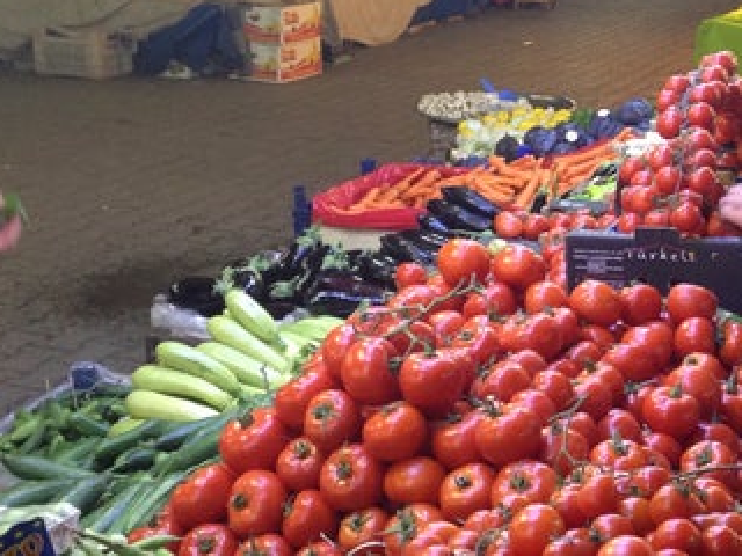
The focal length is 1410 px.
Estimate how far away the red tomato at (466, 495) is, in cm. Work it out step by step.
Opposite edges: (438, 491), (491, 491)
Physical size ~ 8.9 cm
Size in the image = 491 - 438 = 53 px
Depth = focal length * physical size / size in the image = 1410 * 8.9 / 53 = 236.8 cm
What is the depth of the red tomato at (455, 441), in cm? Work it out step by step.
Opposite edges: (461, 416), (461, 466)
Physical size ~ 8.7 cm
Size in the image = 466 - 416 = 50 px
Depth = focal length * physical size / size in the image = 1410 * 8.7 / 50 = 245.3 cm
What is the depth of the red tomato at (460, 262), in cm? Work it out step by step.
Opposite edges: (435, 262), (490, 262)
Physical size ~ 12.9 cm
Size in the image = 490 - 435 = 55 px
Depth = focal length * physical size / size in the image = 1410 * 12.9 / 55 = 330.7 cm
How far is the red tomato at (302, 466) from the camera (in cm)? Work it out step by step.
Opposite edges: (299, 437), (299, 489)
Physical size ~ 9.4 cm
Size in the image = 489 - 437 = 52 px
Depth = focal length * physical size / size in the image = 1410 * 9.4 / 52 = 254.9 cm
